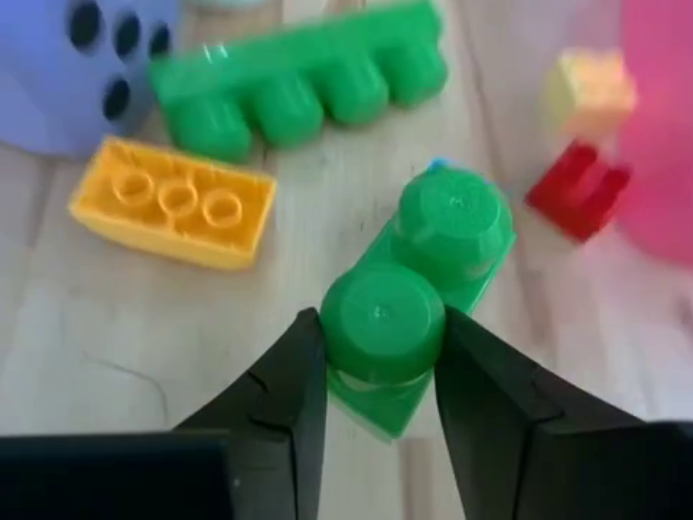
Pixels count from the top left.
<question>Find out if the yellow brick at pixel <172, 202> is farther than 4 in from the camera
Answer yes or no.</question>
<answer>Yes</answer>
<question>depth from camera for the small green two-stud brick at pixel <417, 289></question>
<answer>Relative to the camera, the small green two-stud brick at pixel <417, 289> sits at a depth of 9.7 cm.</answer>
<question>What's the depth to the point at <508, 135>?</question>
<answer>From the lens, the point at <508, 135> is about 22.4 cm away.</answer>
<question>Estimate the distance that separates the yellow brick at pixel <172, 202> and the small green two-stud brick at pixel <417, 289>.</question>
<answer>The 3D distance between the yellow brick at pixel <172, 202> and the small green two-stud brick at pixel <417, 289> comes to 10.3 cm.</answer>
